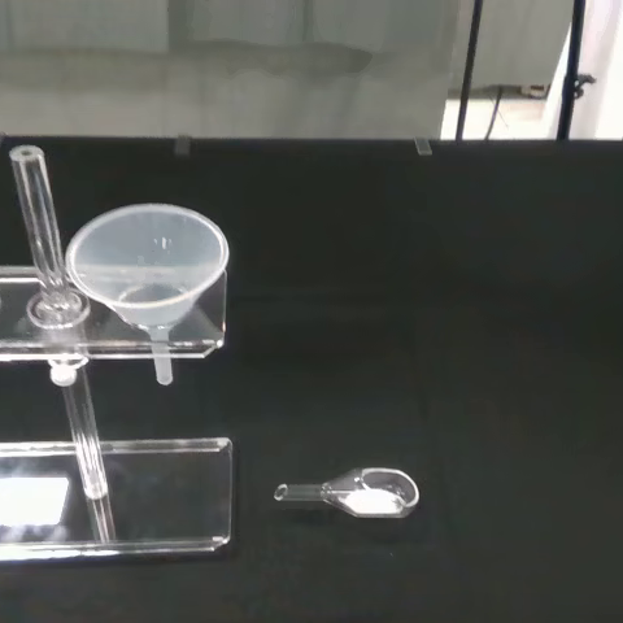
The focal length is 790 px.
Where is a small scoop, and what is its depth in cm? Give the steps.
Pixel: (360, 495)
Opposite edges: (274, 493), (418, 493)
Apparent size = 418 - 274 = 144 px
Actual size ≈ 10.7 cm
Depth = focal length * actual size / apparent size = 790 * 10.7 / 144 = 58.7 cm
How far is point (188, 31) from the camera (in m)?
1.365
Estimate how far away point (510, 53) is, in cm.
236.1
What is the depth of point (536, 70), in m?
2.400
